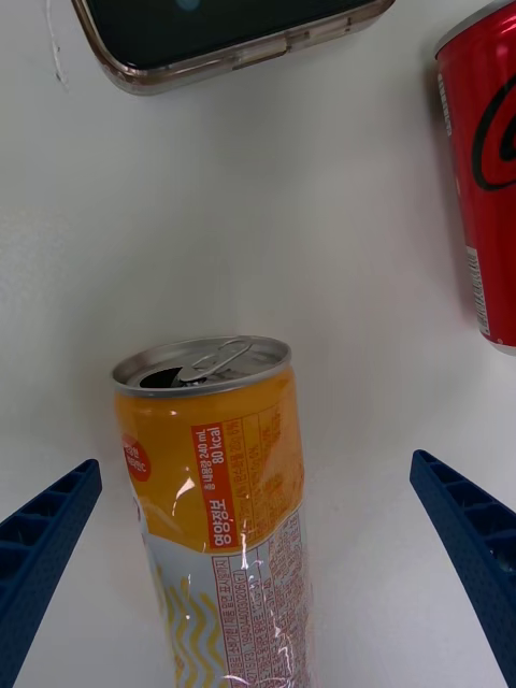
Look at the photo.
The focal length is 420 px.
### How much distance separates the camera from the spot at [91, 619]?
Roughly 16.2 cm.

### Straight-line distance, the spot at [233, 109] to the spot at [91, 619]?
Roughly 19.3 cm.

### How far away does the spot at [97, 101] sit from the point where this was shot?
Roughly 12.7 cm.

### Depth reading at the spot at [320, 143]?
Roughly 14.5 cm.

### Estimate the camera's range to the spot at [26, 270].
Roughly 13.2 cm.

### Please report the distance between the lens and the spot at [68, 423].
Roughly 14.4 cm.

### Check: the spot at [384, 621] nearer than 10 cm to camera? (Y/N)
N.

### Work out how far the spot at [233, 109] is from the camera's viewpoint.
Roughly 13.6 cm.

